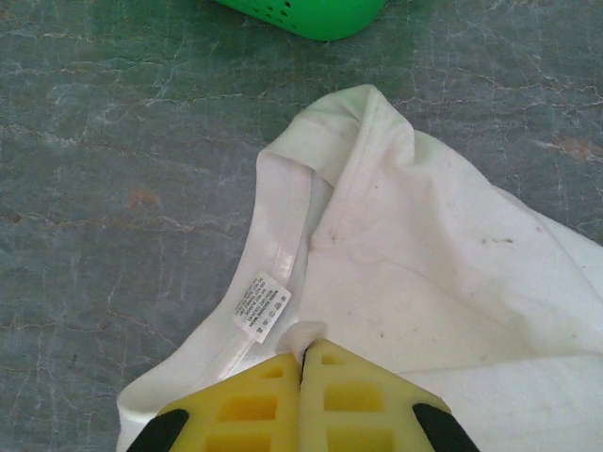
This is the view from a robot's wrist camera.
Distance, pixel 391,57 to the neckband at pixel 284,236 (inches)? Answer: 5
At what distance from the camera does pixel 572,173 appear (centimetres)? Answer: 20
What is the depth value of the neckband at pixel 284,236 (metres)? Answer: 0.19
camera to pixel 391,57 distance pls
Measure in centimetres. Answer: 21
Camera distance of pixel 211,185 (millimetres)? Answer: 203
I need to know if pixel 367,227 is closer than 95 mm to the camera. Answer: No.
